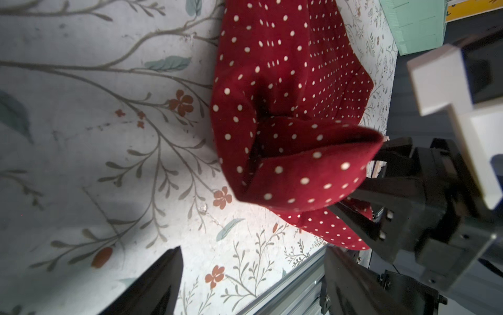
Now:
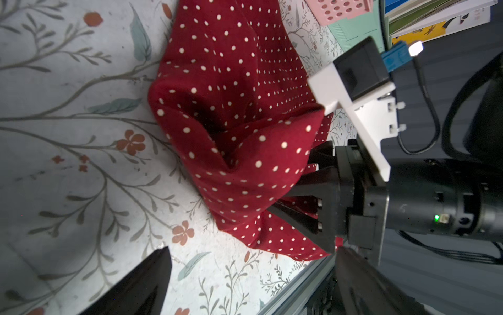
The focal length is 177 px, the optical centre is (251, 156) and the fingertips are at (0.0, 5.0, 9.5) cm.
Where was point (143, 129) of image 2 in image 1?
[192, 91]
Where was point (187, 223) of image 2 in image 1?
[226, 189]
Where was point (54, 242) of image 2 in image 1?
[118, 191]
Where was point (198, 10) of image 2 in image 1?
out of view
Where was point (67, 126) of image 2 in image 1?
[127, 80]
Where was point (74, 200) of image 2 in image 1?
[133, 154]
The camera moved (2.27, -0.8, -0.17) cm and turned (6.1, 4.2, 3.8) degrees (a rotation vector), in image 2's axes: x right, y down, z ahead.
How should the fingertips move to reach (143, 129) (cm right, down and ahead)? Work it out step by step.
In image 1: (192, 91)
Lens distortion: small
Corrected for the turn = (192, 91) rotated by (-6.1, -4.2, -3.8) degrees = (176, 115)
Parallax in x = 176 - 143 = 33 px
Pixels from centre = 176 - 251 = -75 px
Depth = (focal length · move right - pixels from centre · move ahead) / parallax = (177 · 2.27 - (-75) · (-0.17)) / 33 = (401.79 - 12.75) / 33 = 389.04 / 33 = 11.8 cm
Right of the camera = (x - centre x) · depth / focal length = (143 - 251) · 11.8 / 177 = -7.2 cm
Down from the camera = (y - centre y) · depth / focal length = (129 - 156) · 11.8 / 177 = -1.8 cm
Offset = (right, down, depth) - fingertips = (-7.2, -1.8, 11.8) - (0.0, 5.0, 9.5) = (-7.2, -6.8, 2.3) cm
Would closing now pinch that exact spot? no
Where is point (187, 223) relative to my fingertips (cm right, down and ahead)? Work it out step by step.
In image 1: (226, 189)
Lens distortion: small
Corrected for the turn = (226, 189) rotated by (-6.1, -4.2, -3.8) degrees = (215, 212)
Parallax in x = 215 - 187 = 28 px
Pixels from centre = 215 - 251 = -36 px
Depth = (focal length · move right - pixels from centre · move ahead) / parallax = (177 · 2.27 - (-36) · (-0.17)) / 28 = (401.79 - 6.12) / 28 = 395.67 / 28 = 14.1 cm
Right of the camera ≈ -5.1 cm
Down from the camera ≈ 5.0 cm
Offset = (right, down, depth) - fingertips = (-5.1, 5.0, 14.1) - (0.0, 5.0, 9.5) = (-5.1, 0.0, 4.6) cm
Would closing now pinch that exact spot? no
